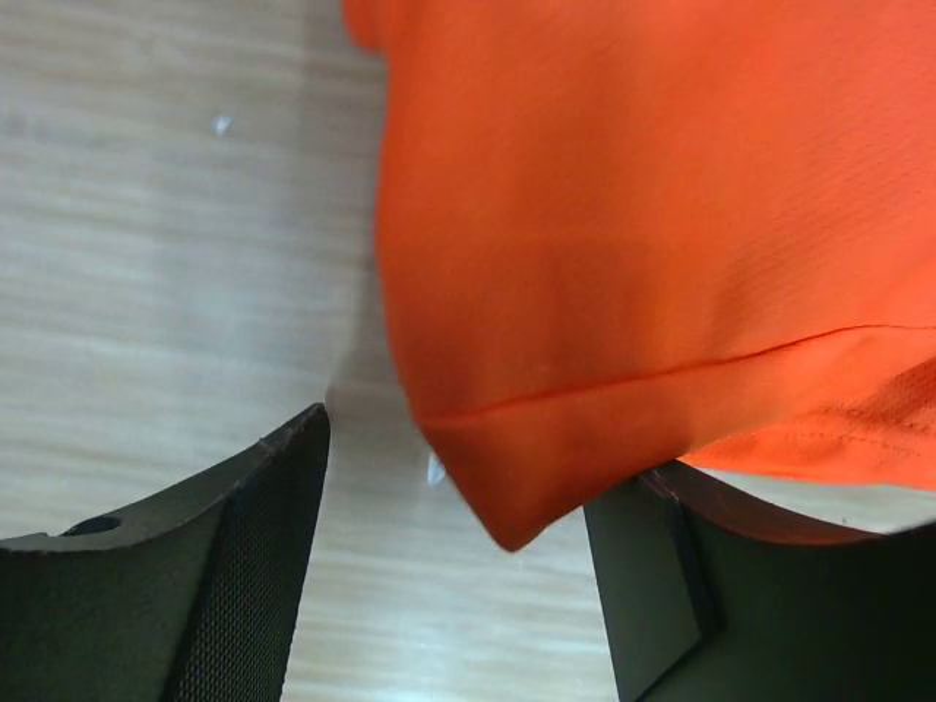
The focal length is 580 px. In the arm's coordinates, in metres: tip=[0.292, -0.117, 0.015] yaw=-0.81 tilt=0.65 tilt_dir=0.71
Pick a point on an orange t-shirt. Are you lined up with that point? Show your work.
Orange t-shirt: pixel (658, 211)
Where the gripper would land if lowered straight down: (456, 424)
Gap right in the picture: about 0.045 m
Gap up in the picture: about 0.053 m
Picture right, in the arm's axes = (cos(yaw), sin(yaw)) = (cos(-0.81), sin(-0.81)) = (0.689, -0.724)
Picture up, in the arm's axes = (-sin(yaw), cos(yaw)) = (0.724, 0.689)
Move = gap right * picture right + gap up * picture up = 0.045 * (0.689, -0.724) + 0.053 * (0.724, 0.689) = (0.069, 0.004) m
Target = tip + move = (0.292, -0.117) + (0.069, 0.004) = (0.361, -0.113) m
Distance to move = sqrt(0.069^2 + 0.004^2) = 0.069 m
Lined up (within 0.02 m)? 0.069 >= 0.02, so no
